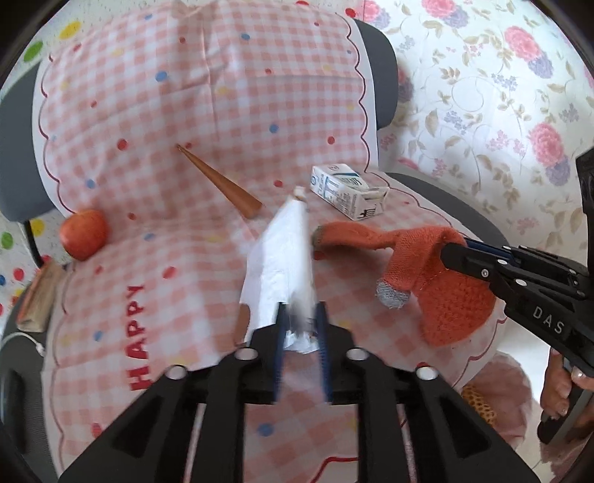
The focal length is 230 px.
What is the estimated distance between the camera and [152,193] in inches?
10.48

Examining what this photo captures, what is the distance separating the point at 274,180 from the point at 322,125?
0.130 metres

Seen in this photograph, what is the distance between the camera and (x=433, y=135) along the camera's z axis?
503 millimetres

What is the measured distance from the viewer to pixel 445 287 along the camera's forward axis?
0.454ft

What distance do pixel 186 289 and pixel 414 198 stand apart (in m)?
0.363

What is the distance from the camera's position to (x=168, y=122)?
0.220 m

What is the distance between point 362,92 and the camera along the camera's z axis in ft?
1.109

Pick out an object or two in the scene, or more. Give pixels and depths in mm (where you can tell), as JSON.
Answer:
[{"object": "rose-patterned floral sheet", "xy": [501, 93]}, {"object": "white paper wrapper", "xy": [277, 268], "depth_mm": 138}]

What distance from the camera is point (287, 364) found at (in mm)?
140

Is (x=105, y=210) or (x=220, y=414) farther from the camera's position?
(x=105, y=210)

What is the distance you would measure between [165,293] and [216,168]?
209mm

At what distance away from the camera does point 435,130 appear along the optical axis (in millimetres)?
493

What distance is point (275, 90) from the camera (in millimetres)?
271

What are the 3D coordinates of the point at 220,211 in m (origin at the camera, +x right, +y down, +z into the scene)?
(-0.114, -0.061, 0.315)

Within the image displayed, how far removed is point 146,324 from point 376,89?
508 millimetres

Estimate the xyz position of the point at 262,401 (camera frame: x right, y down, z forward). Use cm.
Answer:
(-1.2, 4.8, 6.2)

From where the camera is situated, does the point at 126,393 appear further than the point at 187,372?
Yes

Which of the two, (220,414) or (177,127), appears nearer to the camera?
(220,414)
